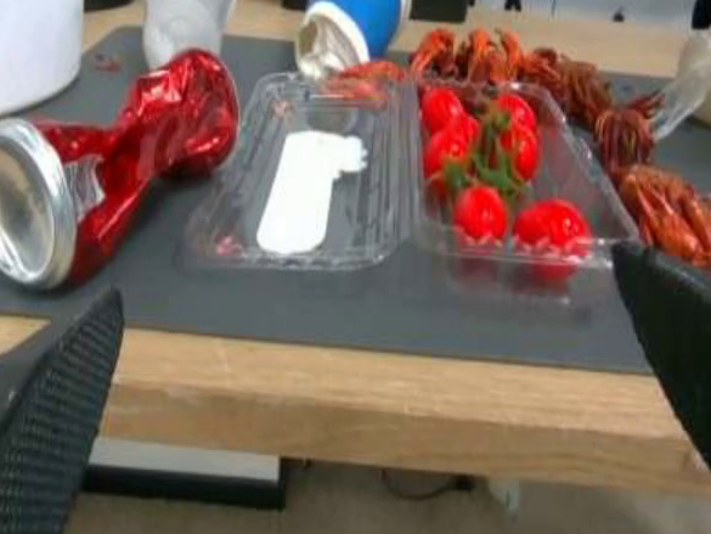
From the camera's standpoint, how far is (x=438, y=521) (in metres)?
1.190

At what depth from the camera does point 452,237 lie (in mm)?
260

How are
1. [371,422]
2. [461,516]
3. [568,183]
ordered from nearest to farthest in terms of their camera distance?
1. [371,422]
2. [568,183]
3. [461,516]

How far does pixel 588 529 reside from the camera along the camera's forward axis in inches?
47.99

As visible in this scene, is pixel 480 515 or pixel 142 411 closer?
pixel 142 411

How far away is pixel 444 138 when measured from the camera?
0.352 m

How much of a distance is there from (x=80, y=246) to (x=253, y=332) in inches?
3.19

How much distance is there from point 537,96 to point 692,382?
0.335 metres

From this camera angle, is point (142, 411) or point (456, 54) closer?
point (142, 411)

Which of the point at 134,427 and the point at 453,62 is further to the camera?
the point at 453,62

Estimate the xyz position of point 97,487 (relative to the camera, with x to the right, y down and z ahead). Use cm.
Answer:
(-51.0, 32.6, 114.2)

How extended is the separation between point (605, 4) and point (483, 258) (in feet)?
9.399

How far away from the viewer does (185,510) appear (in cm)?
113.9

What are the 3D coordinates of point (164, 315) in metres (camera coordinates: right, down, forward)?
(-0.084, 0.016, 0.256)

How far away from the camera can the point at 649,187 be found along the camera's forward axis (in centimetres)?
31.6

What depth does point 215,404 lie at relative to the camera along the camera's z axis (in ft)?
0.760

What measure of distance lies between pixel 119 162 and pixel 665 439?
9.83 inches

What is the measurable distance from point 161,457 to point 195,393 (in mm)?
984

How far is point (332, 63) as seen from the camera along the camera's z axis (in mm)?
459

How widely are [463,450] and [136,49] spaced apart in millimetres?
431

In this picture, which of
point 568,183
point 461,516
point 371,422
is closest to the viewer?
point 371,422

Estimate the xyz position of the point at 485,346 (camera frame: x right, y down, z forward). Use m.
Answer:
(0.055, 0.025, 0.257)

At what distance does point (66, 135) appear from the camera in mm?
241
